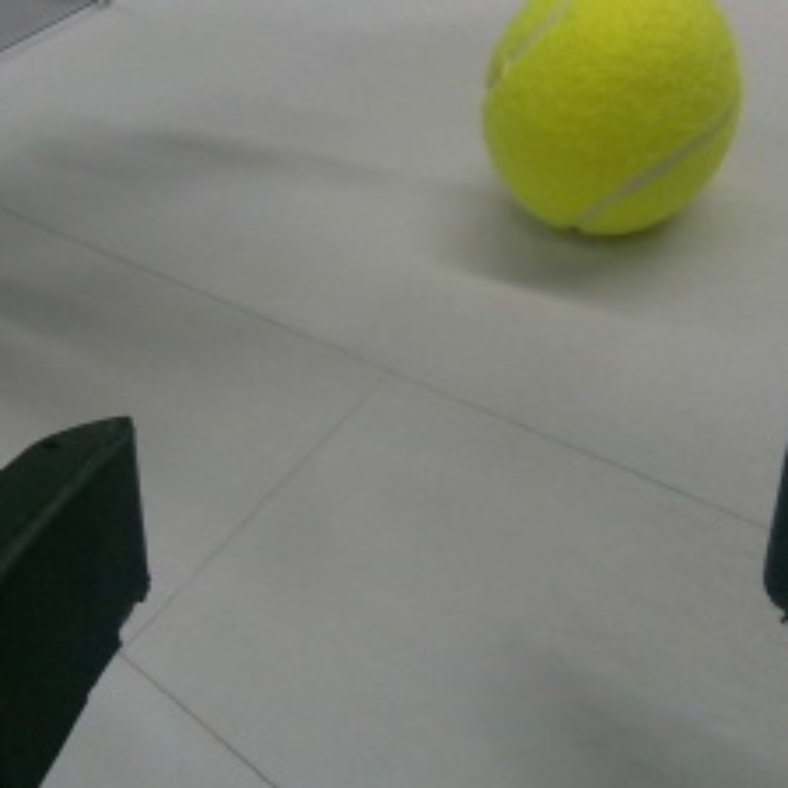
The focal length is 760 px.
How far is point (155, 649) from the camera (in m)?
0.156
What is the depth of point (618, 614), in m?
0.145
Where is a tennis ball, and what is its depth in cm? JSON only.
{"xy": [614, 71], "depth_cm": 17.6}
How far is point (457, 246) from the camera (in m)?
0.231
